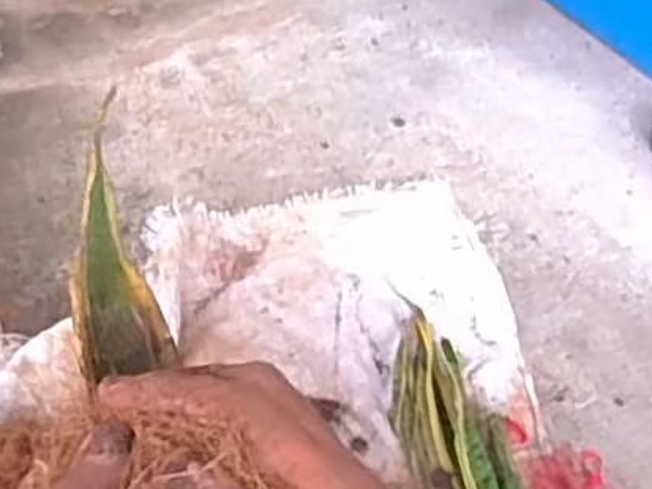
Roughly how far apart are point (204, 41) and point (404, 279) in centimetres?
51.0

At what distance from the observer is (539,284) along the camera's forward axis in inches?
41.86

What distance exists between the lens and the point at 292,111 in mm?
1241

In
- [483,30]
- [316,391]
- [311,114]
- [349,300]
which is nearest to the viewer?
[316,391]

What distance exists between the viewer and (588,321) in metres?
1.036

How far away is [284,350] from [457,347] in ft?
0.594

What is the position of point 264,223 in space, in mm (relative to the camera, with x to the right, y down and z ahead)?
(-74, -26, 1095)

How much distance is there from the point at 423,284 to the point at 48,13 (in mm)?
708

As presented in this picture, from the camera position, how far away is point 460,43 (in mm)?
1378

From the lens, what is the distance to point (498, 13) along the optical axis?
4.721 feet

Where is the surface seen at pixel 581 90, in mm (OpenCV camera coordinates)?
(363, -221, 1331)

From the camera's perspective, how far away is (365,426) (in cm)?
90.8

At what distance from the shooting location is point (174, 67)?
1.287 m

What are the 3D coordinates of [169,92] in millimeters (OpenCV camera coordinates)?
(-215, -209, 1252)

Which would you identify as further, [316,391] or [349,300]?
[349,300]

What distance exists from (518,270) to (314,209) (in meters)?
0.249

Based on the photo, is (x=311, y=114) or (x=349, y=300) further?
(x=311, y=114)

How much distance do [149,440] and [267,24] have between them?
1.150 m

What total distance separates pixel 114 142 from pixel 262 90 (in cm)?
22.4

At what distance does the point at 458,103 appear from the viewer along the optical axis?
4.200 ft

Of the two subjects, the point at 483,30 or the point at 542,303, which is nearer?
the point at 542,303

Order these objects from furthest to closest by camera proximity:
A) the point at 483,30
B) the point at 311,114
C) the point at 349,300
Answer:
the point at 483,30, the point at 311,114, the point at 349,300

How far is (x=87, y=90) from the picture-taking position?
1228mm
